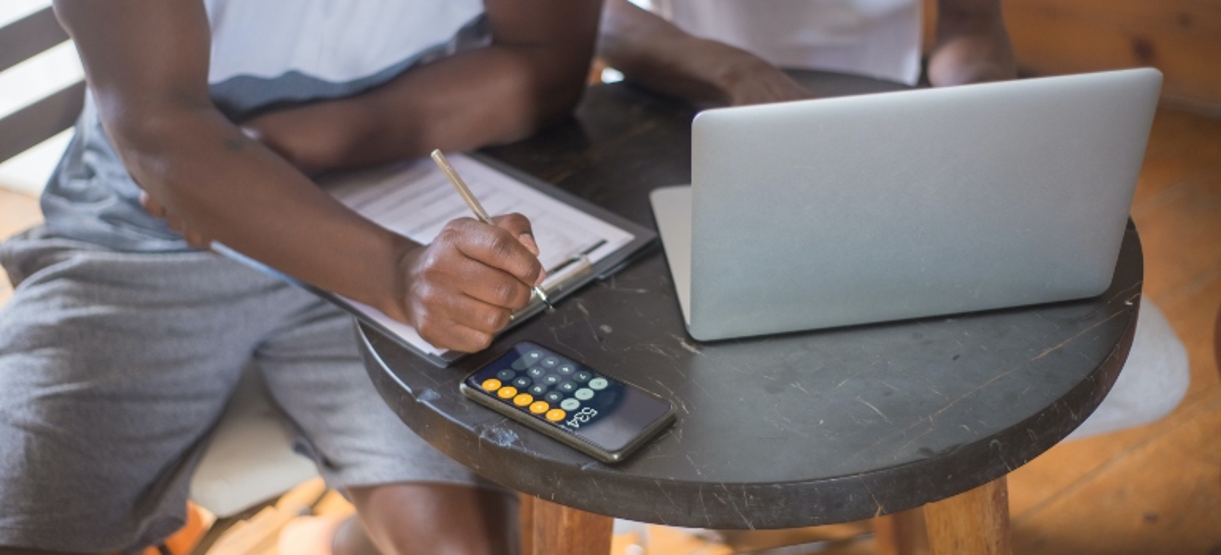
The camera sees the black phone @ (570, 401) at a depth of 109.6 cm.
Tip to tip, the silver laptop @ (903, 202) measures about 29.9 cm.
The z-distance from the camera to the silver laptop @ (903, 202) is 106.8 cm.
